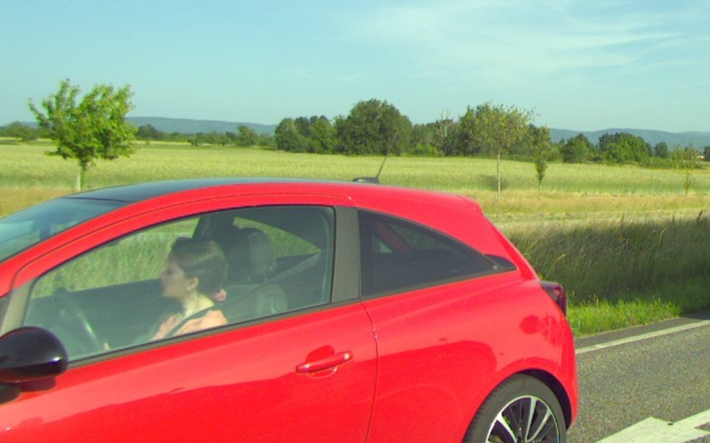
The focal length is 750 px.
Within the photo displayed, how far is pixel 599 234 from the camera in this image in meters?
16.3

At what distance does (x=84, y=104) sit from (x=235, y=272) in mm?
24084

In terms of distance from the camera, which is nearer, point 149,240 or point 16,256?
point 16,256

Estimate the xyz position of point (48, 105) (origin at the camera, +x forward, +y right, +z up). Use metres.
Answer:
(25.55, -9.43, 3.59)

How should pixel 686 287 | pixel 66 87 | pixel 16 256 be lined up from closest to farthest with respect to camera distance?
pixel 16 256 → pixel 686 287 → pixel 66 87

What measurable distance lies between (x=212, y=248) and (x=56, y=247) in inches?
22.9

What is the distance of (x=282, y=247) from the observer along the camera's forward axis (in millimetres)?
2937

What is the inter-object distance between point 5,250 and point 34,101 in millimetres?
25979

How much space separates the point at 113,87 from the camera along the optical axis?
26.9 metres

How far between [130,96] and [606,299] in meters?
21.1

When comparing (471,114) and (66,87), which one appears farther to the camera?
(471,114)

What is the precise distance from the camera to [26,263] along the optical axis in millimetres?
2343

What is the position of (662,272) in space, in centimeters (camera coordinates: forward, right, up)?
(1137, 488, -79)

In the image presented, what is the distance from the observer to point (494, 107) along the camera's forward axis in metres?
31.9

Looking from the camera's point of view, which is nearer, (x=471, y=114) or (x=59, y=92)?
(x=59, y=92)

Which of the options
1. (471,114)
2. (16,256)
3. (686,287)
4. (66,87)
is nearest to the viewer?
(16,256)

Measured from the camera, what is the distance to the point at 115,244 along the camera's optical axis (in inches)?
94.1

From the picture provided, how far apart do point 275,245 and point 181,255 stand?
0.35 metres

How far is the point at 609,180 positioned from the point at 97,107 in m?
40.6

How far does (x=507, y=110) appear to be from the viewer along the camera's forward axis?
104ft

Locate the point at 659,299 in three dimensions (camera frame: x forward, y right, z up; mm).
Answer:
(8331, 3543, -889)

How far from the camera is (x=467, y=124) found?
3272cm

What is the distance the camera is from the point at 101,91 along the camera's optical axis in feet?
87.6
